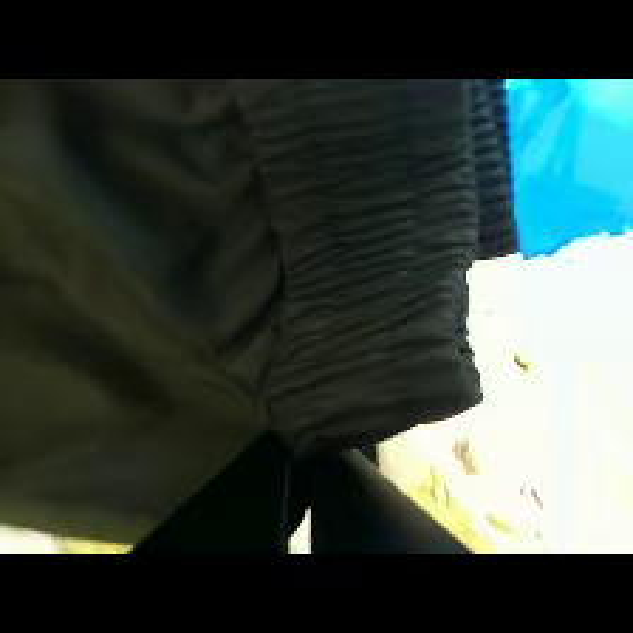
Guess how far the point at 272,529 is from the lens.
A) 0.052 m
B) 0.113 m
B) 0.113 m

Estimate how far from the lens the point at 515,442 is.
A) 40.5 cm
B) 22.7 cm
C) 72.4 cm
B) 22.7 cm

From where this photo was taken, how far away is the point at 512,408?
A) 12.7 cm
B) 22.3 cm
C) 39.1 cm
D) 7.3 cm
B) 22.3 cm

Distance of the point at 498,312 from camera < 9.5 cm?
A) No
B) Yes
A) No

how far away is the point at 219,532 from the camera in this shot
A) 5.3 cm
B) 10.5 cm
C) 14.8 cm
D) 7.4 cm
B) 10.5 cm

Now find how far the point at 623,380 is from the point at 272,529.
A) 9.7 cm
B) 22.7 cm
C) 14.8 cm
C) 14.8 cm

